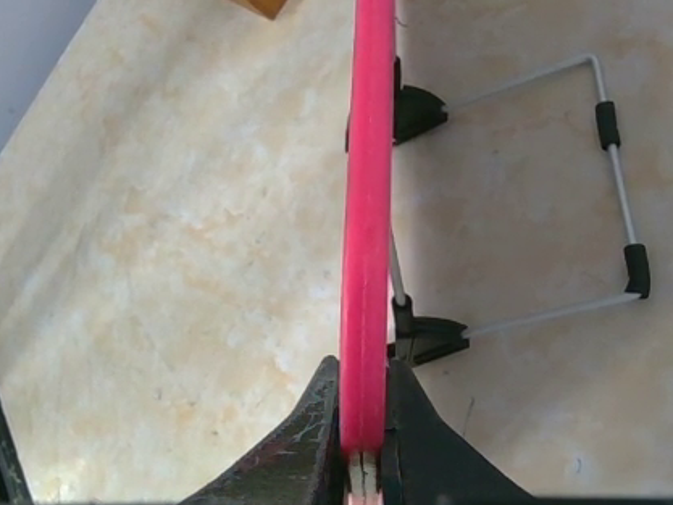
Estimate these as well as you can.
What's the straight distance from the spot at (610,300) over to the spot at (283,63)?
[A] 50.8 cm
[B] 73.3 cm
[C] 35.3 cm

[C] 35.3 cm

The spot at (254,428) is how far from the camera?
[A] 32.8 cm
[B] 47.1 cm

[B] 47.1 cm

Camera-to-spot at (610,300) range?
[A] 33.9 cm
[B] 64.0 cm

[A] 33.9 cm

